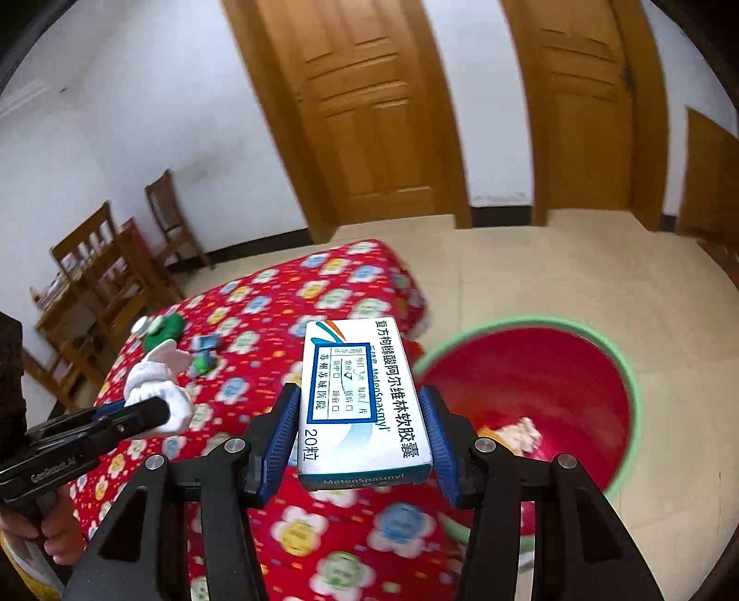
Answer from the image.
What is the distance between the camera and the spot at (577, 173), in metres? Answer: ~1.19 m
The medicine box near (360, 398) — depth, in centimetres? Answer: ~11 cm
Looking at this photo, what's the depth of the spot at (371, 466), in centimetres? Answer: ~9 cm
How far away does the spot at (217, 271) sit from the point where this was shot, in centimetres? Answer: ~201 cm
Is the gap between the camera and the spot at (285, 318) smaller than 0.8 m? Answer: yes
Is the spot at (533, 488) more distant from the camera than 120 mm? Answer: no
